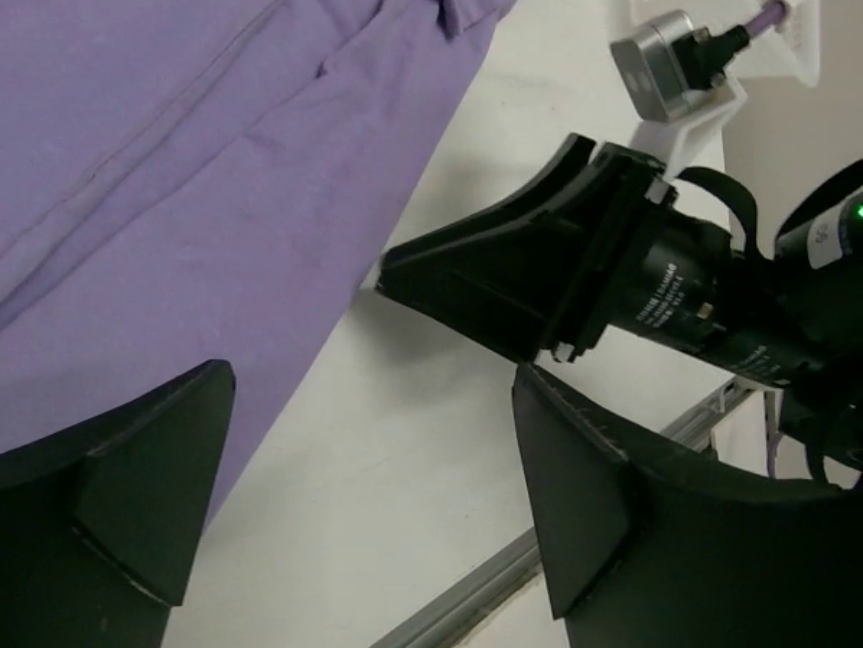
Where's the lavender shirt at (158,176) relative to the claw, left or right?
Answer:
Left.
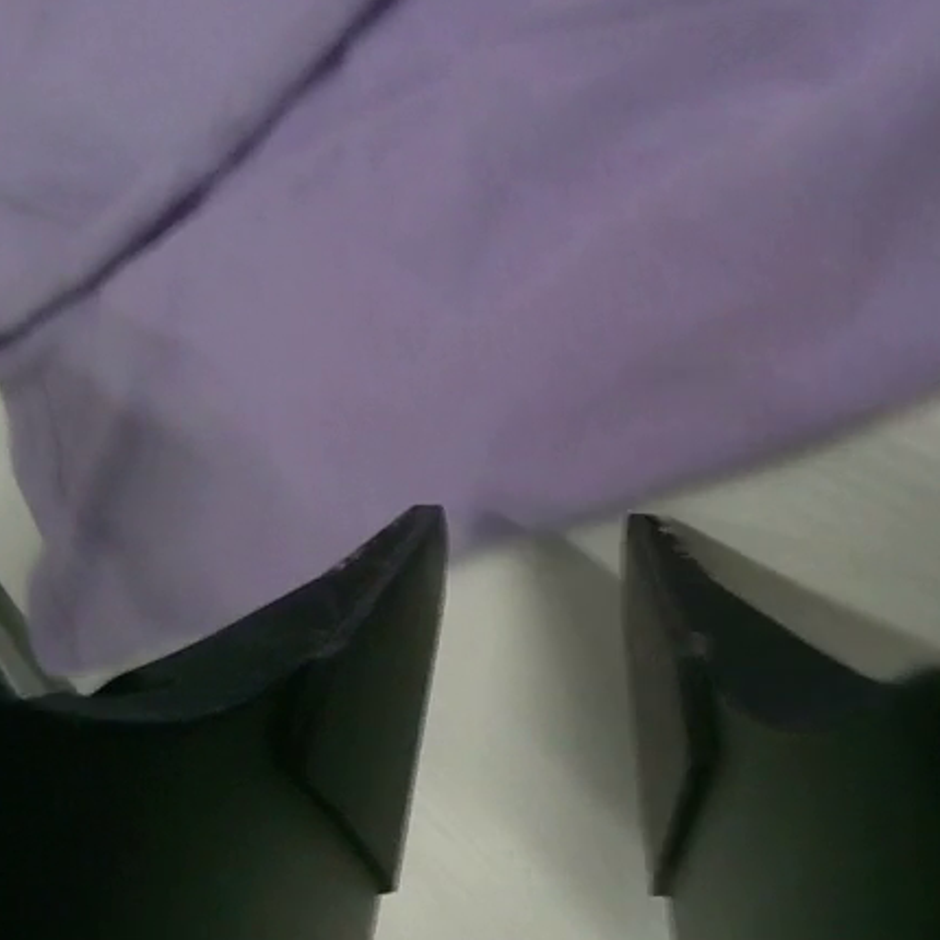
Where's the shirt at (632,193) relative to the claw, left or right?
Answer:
Right.
